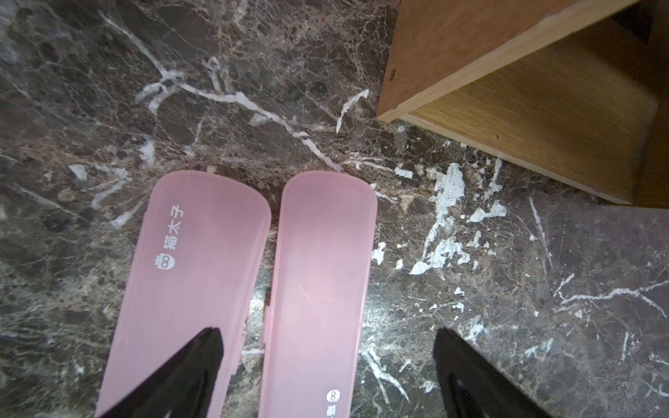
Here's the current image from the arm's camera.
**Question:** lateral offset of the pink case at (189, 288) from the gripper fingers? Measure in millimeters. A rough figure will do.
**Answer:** From here, 88 millimetres to the left.

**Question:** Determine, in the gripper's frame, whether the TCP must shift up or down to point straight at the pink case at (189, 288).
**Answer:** You'd move down.

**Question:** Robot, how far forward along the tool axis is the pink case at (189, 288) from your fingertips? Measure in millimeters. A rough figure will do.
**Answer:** 50 millimetres from the fingertips.

